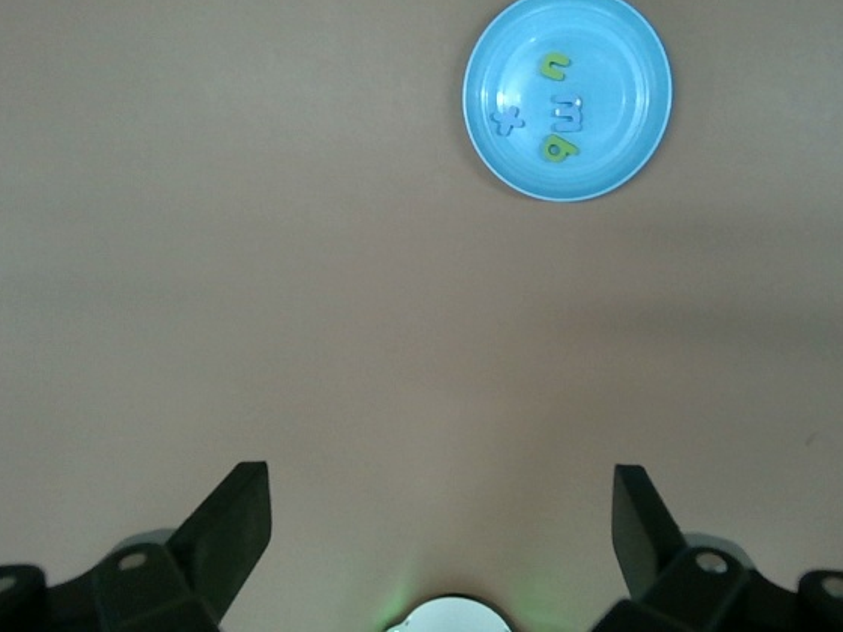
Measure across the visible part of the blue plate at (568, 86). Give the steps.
Physical size ≈ 19.8 cm
Opposite edges: (464, 94), (672, 94)
Apparent size = 672 − 464 = 208 px
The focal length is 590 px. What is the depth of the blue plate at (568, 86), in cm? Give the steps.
Depth = focal length × physical size ÷ apparent size = 590 × 19.8 ÷ 208 = 56.2 cm
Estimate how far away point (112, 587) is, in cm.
9.7
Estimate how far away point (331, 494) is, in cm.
70.4
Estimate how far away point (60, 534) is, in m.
0.744
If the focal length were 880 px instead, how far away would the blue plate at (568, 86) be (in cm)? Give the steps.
Depth = focal length × physical size ÷ apparent size = 880 × 19.8 ÷ 208 = 83.8 cm
